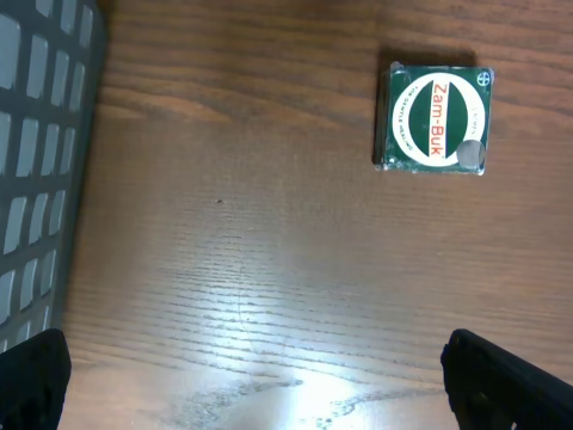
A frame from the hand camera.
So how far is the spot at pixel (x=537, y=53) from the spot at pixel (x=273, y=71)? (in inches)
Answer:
I get 6.7 in.
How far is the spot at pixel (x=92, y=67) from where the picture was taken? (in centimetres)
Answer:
Approximately 23.9 cm.
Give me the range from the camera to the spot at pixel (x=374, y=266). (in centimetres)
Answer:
27.6 cm.
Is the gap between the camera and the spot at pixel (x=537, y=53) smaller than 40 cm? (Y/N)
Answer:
Y.
